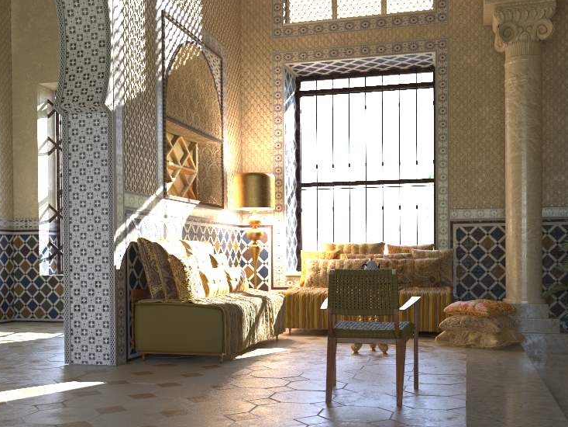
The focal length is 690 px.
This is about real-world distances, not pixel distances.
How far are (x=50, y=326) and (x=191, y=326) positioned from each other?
239 inches

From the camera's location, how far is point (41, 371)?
799 cm

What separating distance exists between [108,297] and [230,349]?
5.32 ft

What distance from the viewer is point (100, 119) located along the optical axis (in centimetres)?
854

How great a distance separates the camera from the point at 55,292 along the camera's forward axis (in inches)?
560

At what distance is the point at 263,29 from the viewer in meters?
13.4

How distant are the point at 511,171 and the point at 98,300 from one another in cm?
685

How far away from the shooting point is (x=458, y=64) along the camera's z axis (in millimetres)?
12396

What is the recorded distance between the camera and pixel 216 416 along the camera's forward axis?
5585 mm

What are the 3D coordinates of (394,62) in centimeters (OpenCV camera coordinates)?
(209, -283, 1317)

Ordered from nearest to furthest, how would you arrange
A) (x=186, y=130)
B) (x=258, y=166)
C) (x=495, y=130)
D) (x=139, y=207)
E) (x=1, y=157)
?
(x=139, y=207), (x=186, y=130), (x=495, y=130), (x=258, y=166), (x=1, y=157)

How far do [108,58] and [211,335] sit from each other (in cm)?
359

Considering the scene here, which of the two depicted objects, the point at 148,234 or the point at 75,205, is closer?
the point at 75,205

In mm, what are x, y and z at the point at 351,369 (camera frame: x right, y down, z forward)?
(790, 1821, 7927)

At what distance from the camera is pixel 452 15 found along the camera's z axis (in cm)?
1247

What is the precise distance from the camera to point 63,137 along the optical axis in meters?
8.63

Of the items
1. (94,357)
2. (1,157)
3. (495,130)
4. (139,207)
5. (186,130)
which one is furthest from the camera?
(1,157)

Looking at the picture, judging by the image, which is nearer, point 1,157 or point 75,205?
point 75,205

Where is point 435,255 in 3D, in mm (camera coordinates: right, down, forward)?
(2615, 733, 11825)

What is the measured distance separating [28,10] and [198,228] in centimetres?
698

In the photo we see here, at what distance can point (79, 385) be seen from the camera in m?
7.05

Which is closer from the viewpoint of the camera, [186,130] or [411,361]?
[411,361]

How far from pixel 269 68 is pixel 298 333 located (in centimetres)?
508
